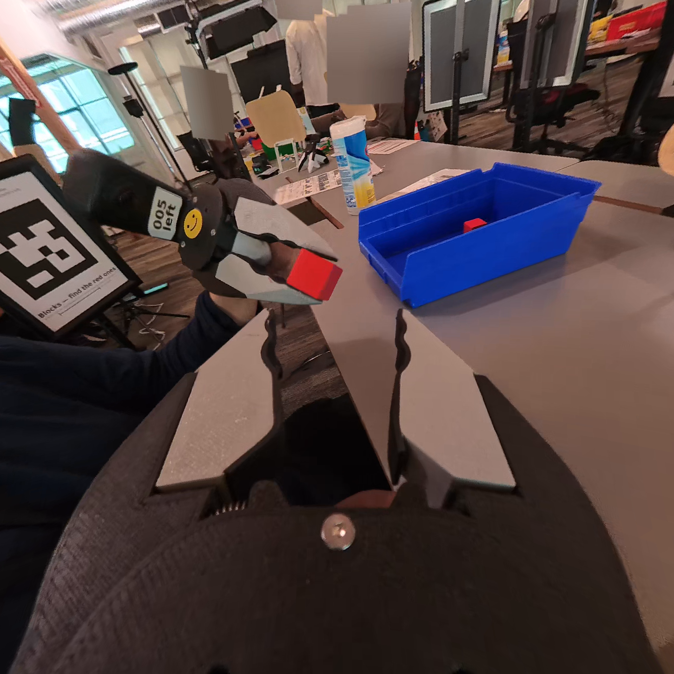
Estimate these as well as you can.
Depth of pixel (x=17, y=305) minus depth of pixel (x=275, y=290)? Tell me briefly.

Something like 35.5 centimeters.

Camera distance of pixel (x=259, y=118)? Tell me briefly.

Depth: 157.1 centimeters.

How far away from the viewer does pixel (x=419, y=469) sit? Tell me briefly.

Roughly 6.8 centimeters from the viewpoint.

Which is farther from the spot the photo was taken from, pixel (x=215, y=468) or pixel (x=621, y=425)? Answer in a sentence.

I think pixel (x=621, y=425).

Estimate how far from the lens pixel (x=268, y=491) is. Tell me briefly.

Looks like 5.9 centimeters.

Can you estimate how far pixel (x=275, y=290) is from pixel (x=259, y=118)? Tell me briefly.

roughly 184.2 centimeters

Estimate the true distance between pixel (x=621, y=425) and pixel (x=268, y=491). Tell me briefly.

Estimated: 33.8 centimeters.

